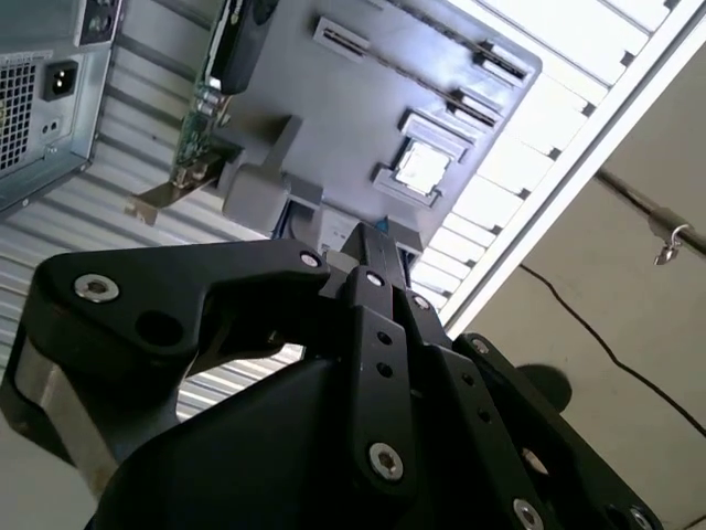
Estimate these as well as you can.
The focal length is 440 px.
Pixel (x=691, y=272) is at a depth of 136cm.
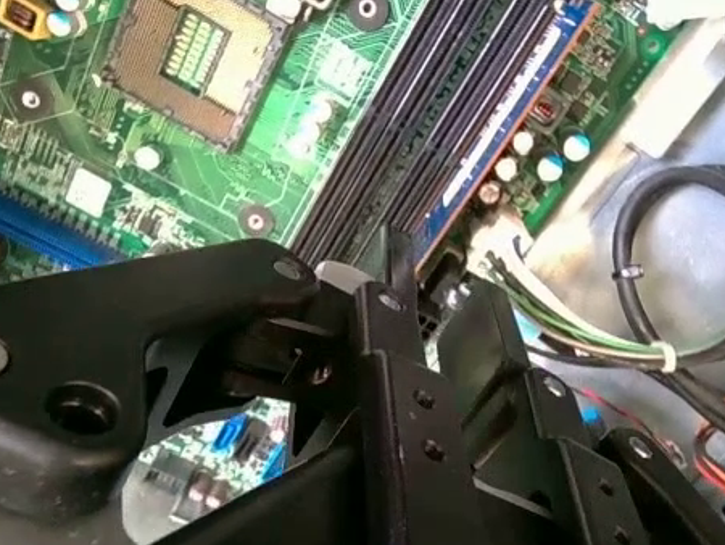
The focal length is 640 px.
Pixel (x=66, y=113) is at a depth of 21cm.
